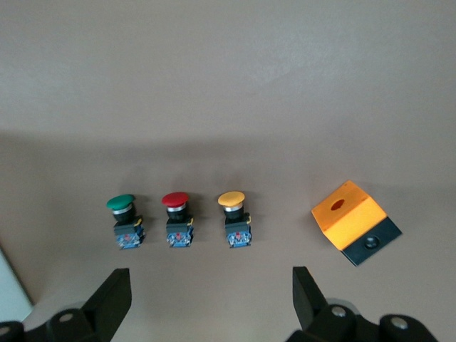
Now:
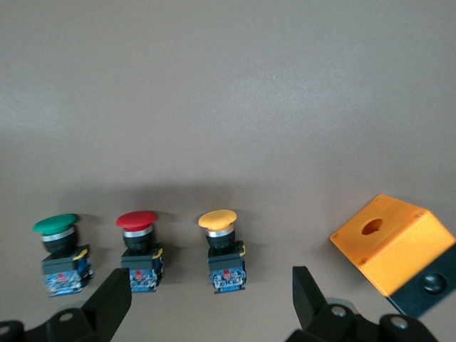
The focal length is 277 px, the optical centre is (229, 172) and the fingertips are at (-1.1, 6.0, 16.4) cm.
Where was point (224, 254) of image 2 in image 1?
[236, 222]
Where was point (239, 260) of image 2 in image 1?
[246, 226]
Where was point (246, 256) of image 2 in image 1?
[251, 223]
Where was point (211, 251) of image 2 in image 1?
[227, 220]
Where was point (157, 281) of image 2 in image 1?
[191, 240]
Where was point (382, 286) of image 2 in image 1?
[338, 244]
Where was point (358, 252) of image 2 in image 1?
[325, 222]
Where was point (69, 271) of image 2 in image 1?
[131, 233]
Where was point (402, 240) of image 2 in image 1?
[351, 215]
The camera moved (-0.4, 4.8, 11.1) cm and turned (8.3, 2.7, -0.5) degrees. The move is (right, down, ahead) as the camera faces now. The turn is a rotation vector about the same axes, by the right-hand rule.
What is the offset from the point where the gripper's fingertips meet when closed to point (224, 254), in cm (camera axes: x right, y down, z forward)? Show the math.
Same point in image 1: (236, 222)
Lens distortion: small
With the camera's turn undone = (236, 222) rotated by (-8.3, -2.7, 0.5) degrees = (222, 265)
Shift in y = 265 − 254 = 11 px
Pixels from centre = 265 − 172 = 93 px
Depth = (focal length × move down − pixels from centre × move ahead) / shift = (277 × 4.8 − 93 × 11.1) / 11 = (1329.6 − 1032.3) / 11 = 297.3 / 11 = 27.0 cm
Right of the camera = (x − centre x) × depth / focal length = (224 − 229) × 27.0 / 277 = -0.5 cm
Down from the camera = (y − centre y) × depth / focal length = (254 − 172) × 27.0 / 277 = 8.0 cm
Offset = (right, down, depth) − fingertips = (-0.5, 8.0, 27.0) − (-1.1, 6.0, 16.4) = (0.6, 2.0, 10.6) cm
Between the fingers? no
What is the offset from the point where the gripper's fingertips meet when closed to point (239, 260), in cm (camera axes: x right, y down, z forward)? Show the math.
Same point in image 1: (246, 226)
Lens distortion: small
With the camera's turn undone = (246, 226) rotated by (-8.3, -2.7, 0.5) degrees = (233, 269)
Shift in y = 269 − 260 = 9 px, too small to triangulate
Estimated depth ≈ 27.0 cm
Right of the camera = (x − centre x) × depth / focal length = (239 − 229) × 27.0 / 277 = 1.0 cm
Down from the camera = (y − centre y) × depth / focal length = (260 − 172) × 27.0 / 277 = 8.6 cm
Offset = (right, down, depth) − fingertips = (1.0, 8.6, 27.0) − (-1.1, 6.0, 16.4) = (2.1, 2.6, 10.6) cm
Between the fingers? no
